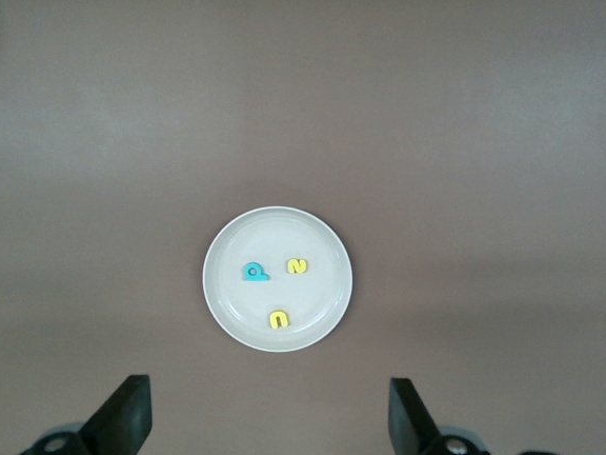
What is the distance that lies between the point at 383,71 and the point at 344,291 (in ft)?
0.950

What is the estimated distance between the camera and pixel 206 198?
0.550m

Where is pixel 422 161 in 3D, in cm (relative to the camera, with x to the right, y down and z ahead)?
(15.7, -8.6, 53.8)

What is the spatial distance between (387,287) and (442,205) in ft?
0.431

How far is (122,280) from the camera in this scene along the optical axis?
0.567 meters

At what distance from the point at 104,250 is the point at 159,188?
0.119 m

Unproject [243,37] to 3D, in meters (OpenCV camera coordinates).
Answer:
(-0.076, -0.243, 0.525)

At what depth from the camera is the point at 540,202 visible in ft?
1.775

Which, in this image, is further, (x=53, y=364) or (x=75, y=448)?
(x=53, y=364)

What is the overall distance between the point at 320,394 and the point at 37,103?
21.94 inches

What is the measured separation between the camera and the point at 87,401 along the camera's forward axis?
1.939 ft

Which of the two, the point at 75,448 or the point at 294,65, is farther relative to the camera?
the point at 294,65

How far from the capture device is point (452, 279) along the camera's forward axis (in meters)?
0.556

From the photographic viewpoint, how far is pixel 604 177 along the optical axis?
535mm

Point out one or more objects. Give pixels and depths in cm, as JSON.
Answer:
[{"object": "beige plate", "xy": [322, 240], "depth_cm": 54.3}]

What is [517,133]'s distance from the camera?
0.531m

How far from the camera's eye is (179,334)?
57.5cm
